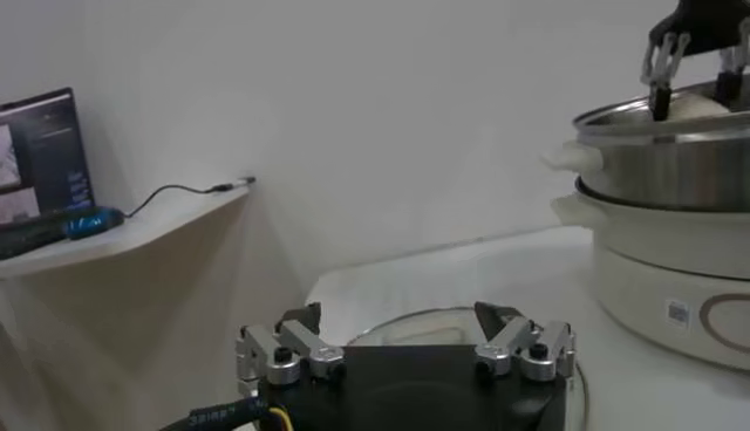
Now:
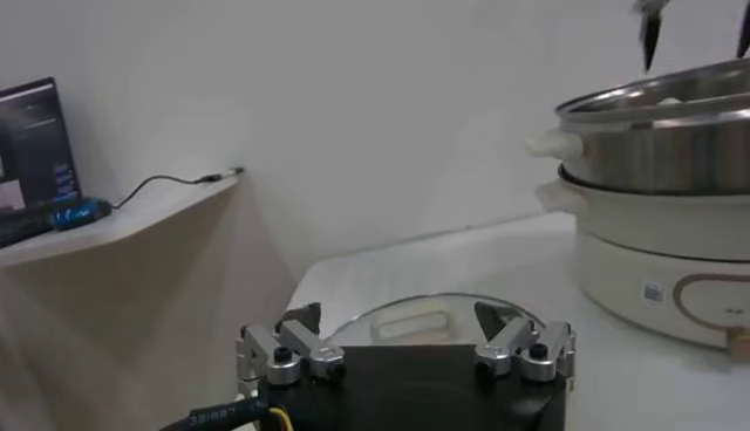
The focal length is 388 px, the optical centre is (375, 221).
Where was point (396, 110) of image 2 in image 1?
[408, 121]
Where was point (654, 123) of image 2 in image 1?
[677, 137]
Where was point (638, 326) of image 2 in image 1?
[660, 346]
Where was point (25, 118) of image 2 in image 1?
[42, 128]
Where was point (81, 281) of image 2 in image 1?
[92, 289]
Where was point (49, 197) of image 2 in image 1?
[64, 205]
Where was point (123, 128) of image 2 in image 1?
[137, 137]
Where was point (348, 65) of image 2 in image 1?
[361, 76]
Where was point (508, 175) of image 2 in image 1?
[521, 187]
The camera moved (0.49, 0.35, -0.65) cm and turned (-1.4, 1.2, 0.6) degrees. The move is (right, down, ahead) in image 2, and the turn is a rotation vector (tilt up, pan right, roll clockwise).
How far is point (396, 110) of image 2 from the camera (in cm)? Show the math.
Same point in image 1: (408, 121)
Lens distortion: small
Corrected for the turn = (408, 121) rotated by (1.4, -1.2, -0.6) degrees = (399, 111)
Disparity in x = 399 - 396 = 3 px, too small to triangulate
Depth by eye ~ 72.8 cm
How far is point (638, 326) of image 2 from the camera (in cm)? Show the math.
Same point in image 1: (660, 346)
Lens distortion: small
Corrected for the turn = (660, 346) rotated by (1.4, -1.2, -0.6) degrees = (647, 331)
Disparity in x = 647 - 638 = 9 px, too small to triangulate
Depth by eye ~ 38.6 cm
